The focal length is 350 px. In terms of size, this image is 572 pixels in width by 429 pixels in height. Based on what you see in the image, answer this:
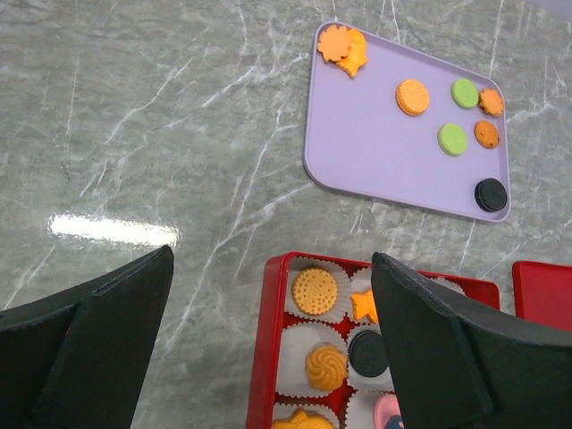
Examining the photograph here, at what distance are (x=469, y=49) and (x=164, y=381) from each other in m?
0.605

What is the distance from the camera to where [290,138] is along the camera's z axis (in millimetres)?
399

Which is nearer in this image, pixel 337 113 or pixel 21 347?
pixel 21 347

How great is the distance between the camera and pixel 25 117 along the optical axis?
1.030 feet

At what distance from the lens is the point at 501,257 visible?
470 mm

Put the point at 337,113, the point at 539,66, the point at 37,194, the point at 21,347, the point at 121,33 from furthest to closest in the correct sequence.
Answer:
the point at 539,66 → the point at 337,113 → the point at 121,33 → the point at 37,194 → the point at 21,347

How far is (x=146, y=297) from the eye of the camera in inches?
4.78

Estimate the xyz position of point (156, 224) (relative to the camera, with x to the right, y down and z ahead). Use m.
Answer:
(-0.122, 0.008, 0.334)

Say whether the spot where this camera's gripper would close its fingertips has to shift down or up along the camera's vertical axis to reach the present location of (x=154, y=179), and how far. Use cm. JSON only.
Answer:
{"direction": "up", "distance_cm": 5.4}

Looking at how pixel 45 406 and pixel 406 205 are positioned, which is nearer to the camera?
pixel 45 406

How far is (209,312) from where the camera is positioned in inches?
13.16

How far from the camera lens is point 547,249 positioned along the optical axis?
50.2 centimetres

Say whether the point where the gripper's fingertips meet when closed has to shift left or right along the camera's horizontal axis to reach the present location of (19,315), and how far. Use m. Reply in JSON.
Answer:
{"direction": "left", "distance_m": 0.053}

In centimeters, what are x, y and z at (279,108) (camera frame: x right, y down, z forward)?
(-0.6, -12.4, 40.2)

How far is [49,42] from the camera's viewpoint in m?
0.333

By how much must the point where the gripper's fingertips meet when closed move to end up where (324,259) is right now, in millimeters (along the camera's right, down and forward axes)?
(45, 24, 190)

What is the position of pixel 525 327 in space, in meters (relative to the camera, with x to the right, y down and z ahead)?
(0.050, 0.023, 0.072)

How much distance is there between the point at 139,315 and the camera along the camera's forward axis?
0.382ft

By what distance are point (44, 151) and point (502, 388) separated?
0.371 metres

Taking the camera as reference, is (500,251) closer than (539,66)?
Yes

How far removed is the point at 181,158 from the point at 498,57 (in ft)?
1.716

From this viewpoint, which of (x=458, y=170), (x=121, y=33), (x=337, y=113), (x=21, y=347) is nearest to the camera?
(x=21, y=347)

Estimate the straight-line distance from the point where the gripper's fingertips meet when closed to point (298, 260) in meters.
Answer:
0.205

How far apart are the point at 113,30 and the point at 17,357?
0.386m

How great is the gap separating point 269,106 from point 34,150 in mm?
235

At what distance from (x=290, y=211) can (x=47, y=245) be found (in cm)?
22.9

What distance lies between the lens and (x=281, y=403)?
312 mm
